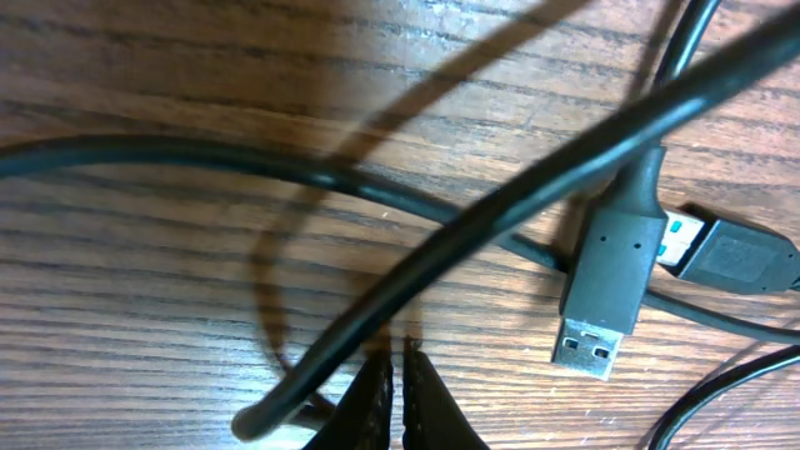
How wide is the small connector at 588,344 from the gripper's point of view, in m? 0.012 m
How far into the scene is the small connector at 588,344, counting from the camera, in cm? 8.7 cm
